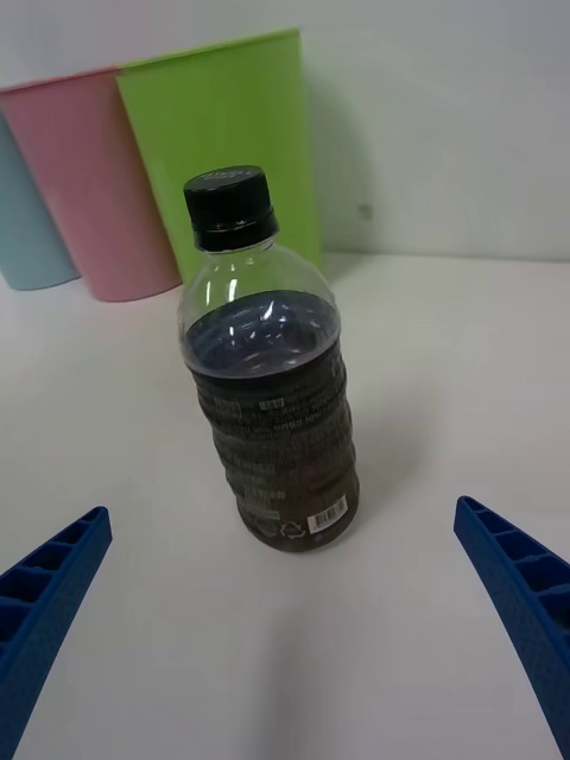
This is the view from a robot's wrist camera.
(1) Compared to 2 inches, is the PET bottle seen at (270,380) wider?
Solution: Yes.
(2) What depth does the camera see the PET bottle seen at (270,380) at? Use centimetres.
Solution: ~17.8 centimetres.
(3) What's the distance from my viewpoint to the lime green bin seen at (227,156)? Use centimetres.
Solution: ~36.8 centimetres.
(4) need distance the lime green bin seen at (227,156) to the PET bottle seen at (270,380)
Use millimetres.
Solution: ~264 millimetres.
